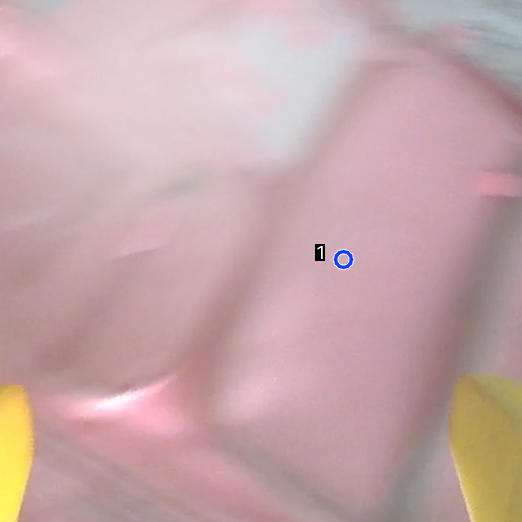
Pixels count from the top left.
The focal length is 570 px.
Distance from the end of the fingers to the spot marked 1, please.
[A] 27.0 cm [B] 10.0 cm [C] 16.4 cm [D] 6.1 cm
C
